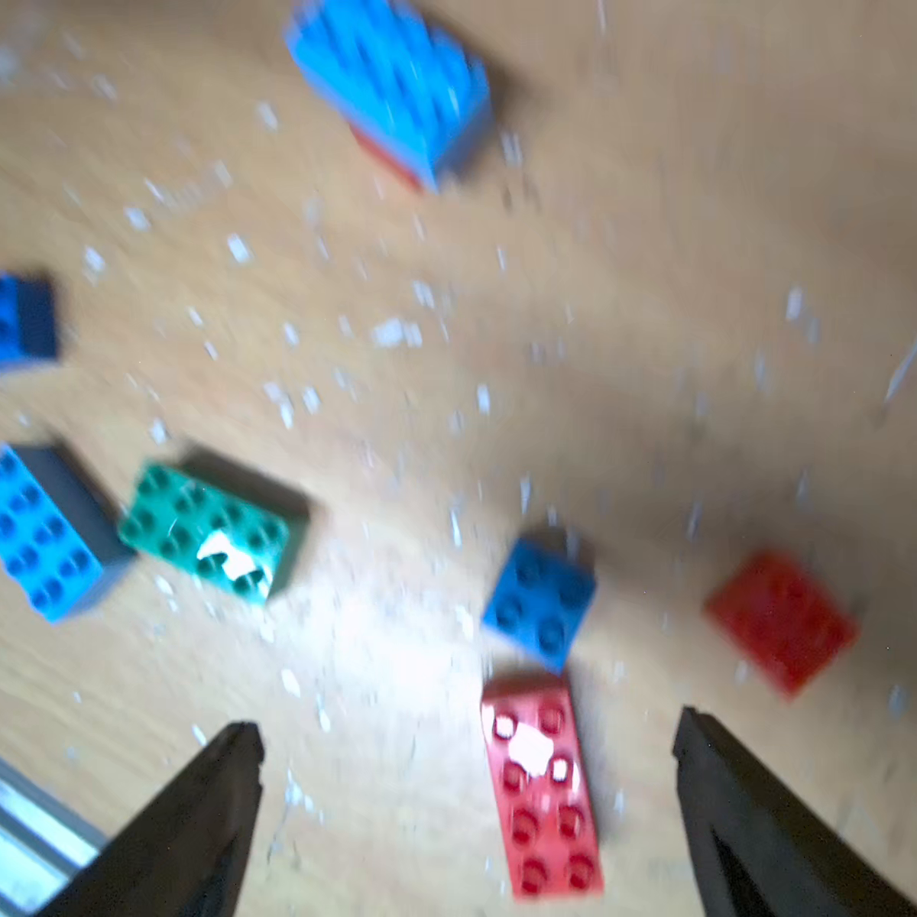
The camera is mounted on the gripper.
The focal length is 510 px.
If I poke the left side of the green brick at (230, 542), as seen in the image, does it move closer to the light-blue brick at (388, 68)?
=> yes
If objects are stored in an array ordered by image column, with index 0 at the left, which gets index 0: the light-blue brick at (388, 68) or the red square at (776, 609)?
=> the light-blue brick
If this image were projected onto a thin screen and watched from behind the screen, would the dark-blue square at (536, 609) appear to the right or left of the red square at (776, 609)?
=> right
